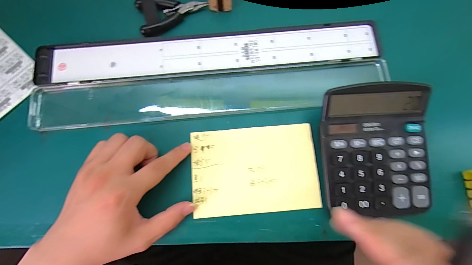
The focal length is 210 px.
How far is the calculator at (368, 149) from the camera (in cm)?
22.9
